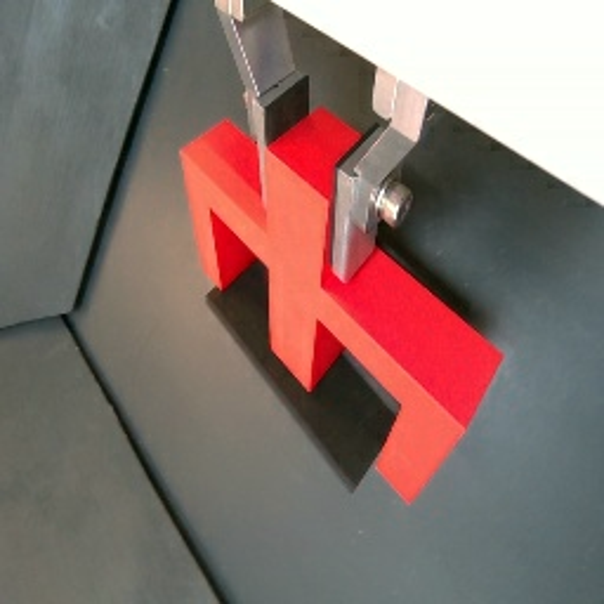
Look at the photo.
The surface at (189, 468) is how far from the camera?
About 292 mm
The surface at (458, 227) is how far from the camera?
About 192 mm
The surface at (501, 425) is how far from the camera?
About 185 mm
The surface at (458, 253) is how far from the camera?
About 192 mm
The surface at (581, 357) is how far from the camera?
About 169 mm
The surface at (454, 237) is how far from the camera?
About 193 mm
